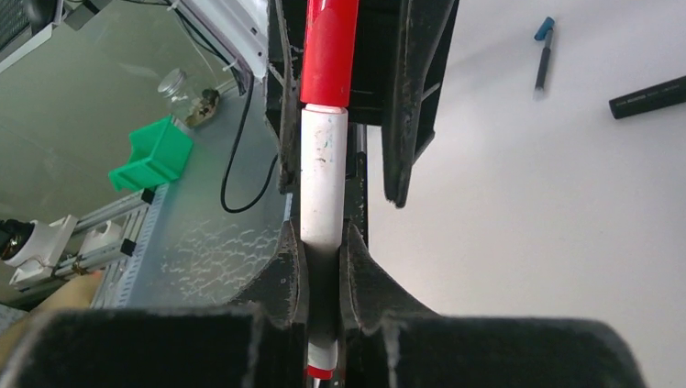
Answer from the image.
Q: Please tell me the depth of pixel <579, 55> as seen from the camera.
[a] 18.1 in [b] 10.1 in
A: a
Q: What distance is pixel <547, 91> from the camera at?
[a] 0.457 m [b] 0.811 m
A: a
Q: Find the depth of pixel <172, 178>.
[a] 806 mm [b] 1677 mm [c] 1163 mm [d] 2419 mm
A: a
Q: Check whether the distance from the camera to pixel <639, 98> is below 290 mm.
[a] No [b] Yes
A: a
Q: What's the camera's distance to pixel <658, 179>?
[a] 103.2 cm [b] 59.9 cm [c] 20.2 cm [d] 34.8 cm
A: d
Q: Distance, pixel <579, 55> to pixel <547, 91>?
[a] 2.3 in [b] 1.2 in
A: a
